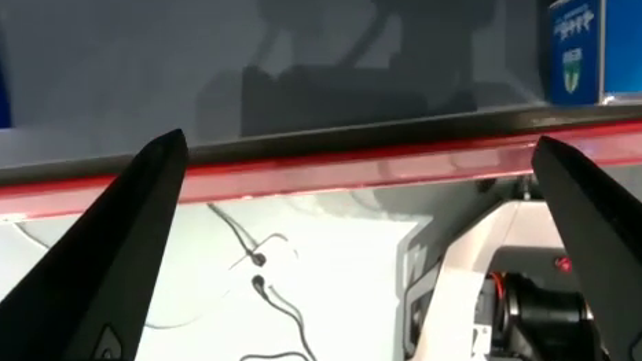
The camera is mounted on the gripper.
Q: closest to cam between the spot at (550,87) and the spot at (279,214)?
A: spot at (550,87)
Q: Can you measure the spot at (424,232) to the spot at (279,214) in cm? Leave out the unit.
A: 37.4
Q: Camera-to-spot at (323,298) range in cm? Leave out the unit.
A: 123.7
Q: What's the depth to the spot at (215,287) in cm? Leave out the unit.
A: 125.7
